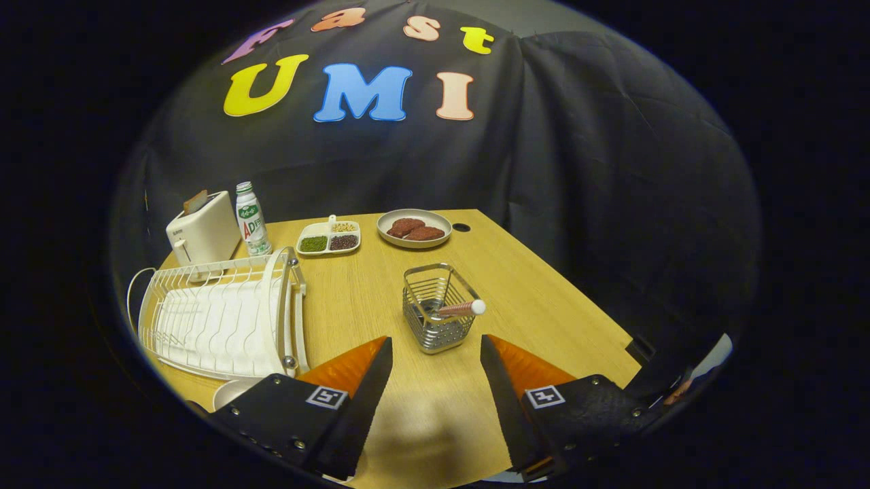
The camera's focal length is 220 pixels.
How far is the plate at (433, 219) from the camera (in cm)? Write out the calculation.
Real span ≈ 20.5 cm
Opposite edges: (378, 228), (451, 228)
Apparent span = 451 − 378 = 73 px
Depth = focal length × real span ÷ apparent span = 220 × 20.5 ÷ 73 = 61.8 cm
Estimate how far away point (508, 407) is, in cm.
7.4
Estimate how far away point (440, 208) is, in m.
0.949
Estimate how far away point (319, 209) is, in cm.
74.3
